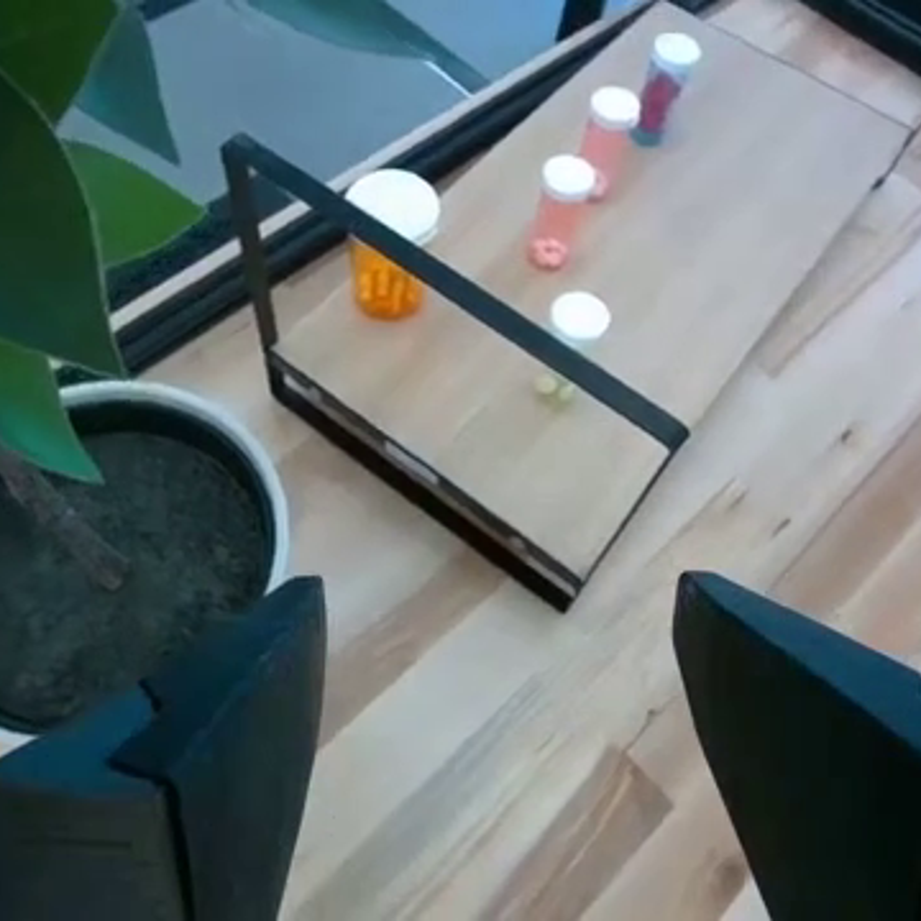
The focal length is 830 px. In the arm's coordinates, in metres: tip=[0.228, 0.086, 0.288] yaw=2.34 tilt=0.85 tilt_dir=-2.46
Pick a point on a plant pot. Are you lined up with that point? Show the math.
Plant pot: at (49, 640)
Going straight down, the gripper lands at: (387, 830)
Error right in the image ≈ -0.124 m
Error up in the image ≈ 0.049 m
Image right, in the arm's axes = (cos(yaw), sin(yaw)) = (cos(2.34), sin(2.34)) = (-0.696, 0.718)
Image up, in the arm's axes = (-sin(yaw), cos(yaw)) = (-0.718, -0.696)
Move = error right * image right + error up * image up = -0.124 * (-0.696, 0.718) + 0.049 * (-0.718, -0.696) = (0.051, -0.123) m
Goal = tip + move = (0.228, 0.086) + (0.051, -0.123) = (0.279, -0.037) m
Length of the move = sqrt(0.051^2 + (-0.123)^2) = 0.133 m
Lined up (within 0.02 m)? 0.133 >= 0.02, so no
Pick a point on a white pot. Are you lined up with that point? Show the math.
White pot: at (175, 397)
Going straight down, the gripper lands at: (387, 830)
Error right in the image ≈ -0.089 m
Error up in the image ≈ 0.136 m
Image right, in the arm's axes = (cos(yaw), sin(yaw)) = (cos(2.34), sin(2.34)) = (-0.696, 0.718)
Image up, in the arm's axes = (-sin(yaw), cos(yaw)) = (-0.718, -0.696)
Move = error right * image right + error up * image up = -0.089 * (-0.696, 0.718) + 0.136 * (-0.718, -0.696) = (-0.036, -0.159) m
Goal = tip + move = (0.228, 0.086) + (-0.036, -0.159) = (0.192, -0.073) m
Length of the move = sqrt((-0.036)^2 + (-0.159)^2) = 0.163 m
Lined up (within 0.02 m)? 0.163 >= 0.02, so no
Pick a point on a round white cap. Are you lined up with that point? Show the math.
Round white cap: at (392, 193)
Going straight down, the gripper lands at: (387, 830)
Error right in the image ≈ -0.009 m
Error up in the image ≈ 0.272 m
Image right, in the arm's axes = (cos(yaw), sin(yaw)) = (cos(2.34), sin(2.34)) = (-0.696, 0.718)
Image up, in the arm's axes = (-sin(yaw), cos(yaw)) = (-0.718, -0.696)
Move = error right * image right + error up * image up = -0.009 * (-0.696, 0.718) + 0.272 * (-0.718, -0.696) = (-0.189, -0.196) m
Goal = tip + move = (0.228, 0.086) + (-0.189, -0.196) = (0.039, -0.110) m
Length of the move = sqrt((-0.189)^2 + (-0.196)^2) = 0.272 m
Lined up (within 0.02 m)? 0.272 >= 0.02, so no
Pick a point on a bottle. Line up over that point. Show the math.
Bottle: at (566, 175)
Going straight down, the gripper lands at: (387, 830)
Error right in the image ≈ 0.077 m
Error up in the image ≈ 0.294 m
Image right, in the arm's axes = (cos(yaw), sin(yaw)) = (cos(2.34), sin(2.34)) = (-0.696, 0.718)
Image up, in the arm's axes = (-sin(yaw), cos(yaw)) = (-0.718, -0.696)
Move = error right * image right + error up * image up = 0.077 * (-0.696, 0.718) + 0.294 * (-0.718, -0.696) = (-0.265, -0.149) m
Goal = tip + move = (0.228, 0.086) + (-0.265, -0.149) = (-0.037, -0.063) m
Length of the move = sqrt((-0.265)^2 + (-0.149)^2) = 0.304 m
Lined up before moving (within 0.02 m)? 0.304 >= 0.02, so no
